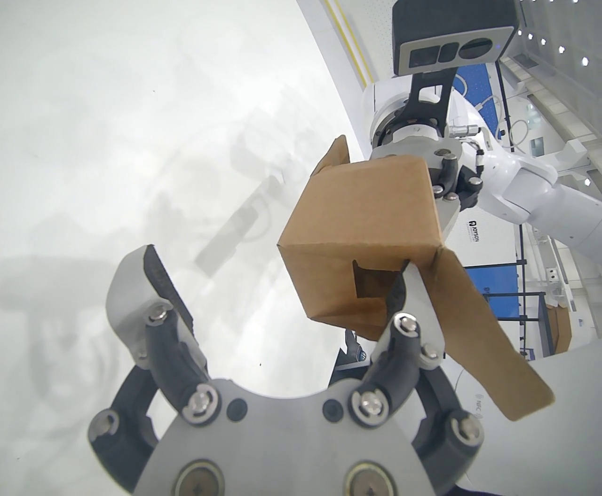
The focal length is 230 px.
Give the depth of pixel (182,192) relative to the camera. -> Close to 0.227 meters.
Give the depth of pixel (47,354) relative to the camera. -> Close to 0.139 meters.
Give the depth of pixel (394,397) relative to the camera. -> Close to 0.059 meters.
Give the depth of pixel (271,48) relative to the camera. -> Close to 0.357 meters.
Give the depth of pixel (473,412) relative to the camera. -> Close to 0.334 meters.
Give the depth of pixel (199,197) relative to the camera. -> Close to 0.241 meters.
